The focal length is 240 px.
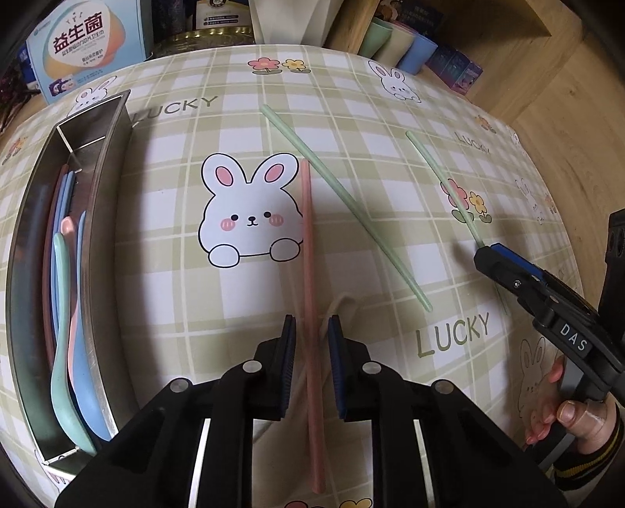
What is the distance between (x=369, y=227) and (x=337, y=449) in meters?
0.153

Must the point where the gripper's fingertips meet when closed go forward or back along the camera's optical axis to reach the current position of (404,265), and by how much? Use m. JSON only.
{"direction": "forward", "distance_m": 0.035}

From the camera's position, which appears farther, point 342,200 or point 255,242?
point 342,200

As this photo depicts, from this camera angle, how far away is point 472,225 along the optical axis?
19.9 centimetres

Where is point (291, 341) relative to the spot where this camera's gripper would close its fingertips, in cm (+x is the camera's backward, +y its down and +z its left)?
(3.2, 0.0, 0.8)

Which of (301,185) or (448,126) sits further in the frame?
(448,126)

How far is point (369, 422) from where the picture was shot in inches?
4.79

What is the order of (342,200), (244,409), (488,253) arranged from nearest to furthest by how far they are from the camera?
(244,409)
(488,253)
(342,200)

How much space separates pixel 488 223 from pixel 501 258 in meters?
0.124

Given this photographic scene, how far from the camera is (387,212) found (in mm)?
179

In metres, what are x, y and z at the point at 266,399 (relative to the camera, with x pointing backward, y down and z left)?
(-0.065, 0.043, 0.014)

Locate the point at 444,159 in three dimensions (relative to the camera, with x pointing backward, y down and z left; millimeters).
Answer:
(-234, -119, -158)

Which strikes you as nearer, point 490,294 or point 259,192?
point 259,192

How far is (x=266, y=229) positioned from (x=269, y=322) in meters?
0.058

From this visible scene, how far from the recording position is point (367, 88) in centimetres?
25.5

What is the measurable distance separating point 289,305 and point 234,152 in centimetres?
12.3

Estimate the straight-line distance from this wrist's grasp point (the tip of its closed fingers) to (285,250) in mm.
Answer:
47

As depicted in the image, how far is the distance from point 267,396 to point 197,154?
0.175 m

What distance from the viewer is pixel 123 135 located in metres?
0.134

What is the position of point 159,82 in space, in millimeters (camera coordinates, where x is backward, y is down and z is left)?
(-187, -215, 183)

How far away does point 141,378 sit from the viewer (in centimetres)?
10.1

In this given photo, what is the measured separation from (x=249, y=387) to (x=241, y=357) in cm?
5.8

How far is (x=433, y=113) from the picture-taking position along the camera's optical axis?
0.914 ft

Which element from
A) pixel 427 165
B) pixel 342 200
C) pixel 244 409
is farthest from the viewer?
pixel 427 165

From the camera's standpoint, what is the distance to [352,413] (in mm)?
63

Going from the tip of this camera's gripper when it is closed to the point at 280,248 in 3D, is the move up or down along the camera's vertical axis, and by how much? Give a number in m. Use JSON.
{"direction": "up", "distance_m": 0.042}

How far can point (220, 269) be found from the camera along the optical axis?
0.445 feet
